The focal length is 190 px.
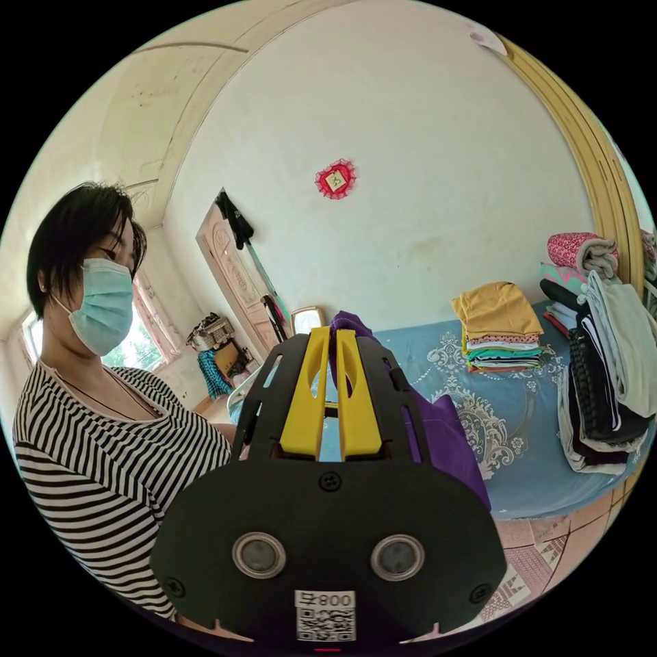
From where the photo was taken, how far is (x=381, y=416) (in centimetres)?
6.8

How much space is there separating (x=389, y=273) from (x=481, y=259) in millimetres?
568

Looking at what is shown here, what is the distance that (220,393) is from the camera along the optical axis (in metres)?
2.640

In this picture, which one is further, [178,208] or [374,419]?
[178,208]

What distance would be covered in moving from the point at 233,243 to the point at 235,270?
1.084 ft

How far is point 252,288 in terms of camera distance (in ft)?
6.344

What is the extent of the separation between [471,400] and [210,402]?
346.5cm

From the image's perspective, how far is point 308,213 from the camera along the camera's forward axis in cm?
118.2

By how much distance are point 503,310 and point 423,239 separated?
596 mm

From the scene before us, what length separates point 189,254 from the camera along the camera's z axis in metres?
2.142

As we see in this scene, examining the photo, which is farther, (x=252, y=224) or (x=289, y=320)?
(x=289, y=320)

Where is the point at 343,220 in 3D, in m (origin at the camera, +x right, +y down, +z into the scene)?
(0.082, -0.724, 1.103)

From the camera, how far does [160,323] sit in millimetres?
2208

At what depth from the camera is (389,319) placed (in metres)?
1.293

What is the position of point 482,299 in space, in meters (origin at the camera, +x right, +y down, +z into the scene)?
(0.673, -0.150, 0.690)

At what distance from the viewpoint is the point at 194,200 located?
157.0 centimetres

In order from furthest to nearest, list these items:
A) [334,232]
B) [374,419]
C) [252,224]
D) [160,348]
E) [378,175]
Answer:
[160,348]
[252,224]
[334,232]
[378,175]
[374,419]

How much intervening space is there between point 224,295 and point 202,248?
2.229 ft

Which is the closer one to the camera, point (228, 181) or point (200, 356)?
point (228, 181)

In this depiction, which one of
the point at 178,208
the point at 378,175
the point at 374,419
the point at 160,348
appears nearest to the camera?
the point at 374,419

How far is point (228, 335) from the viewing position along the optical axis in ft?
7.997

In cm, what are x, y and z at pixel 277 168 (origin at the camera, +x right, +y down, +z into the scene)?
(-39.1, -120.2, 105.8)

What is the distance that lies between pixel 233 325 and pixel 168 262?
5.384 ft
